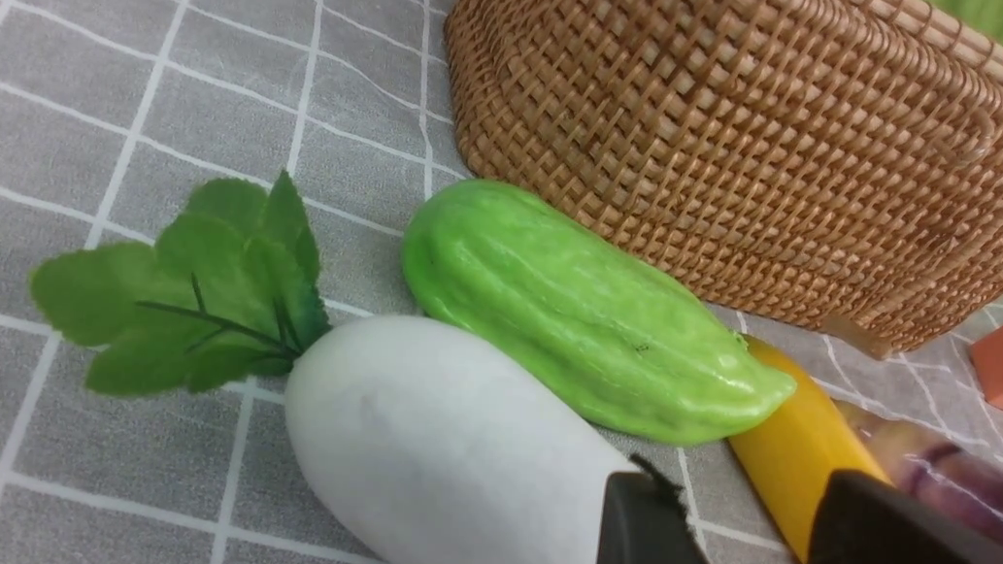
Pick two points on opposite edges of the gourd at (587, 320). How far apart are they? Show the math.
Physical size ≈ 13.0 cm
Edges: (419, 210), (750, 428)
Apparent size = √((750 - 419)² + (428 - 210)²) = 396 px
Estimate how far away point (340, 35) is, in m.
0.373
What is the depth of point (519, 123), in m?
0.334
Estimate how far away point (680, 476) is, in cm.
29.6
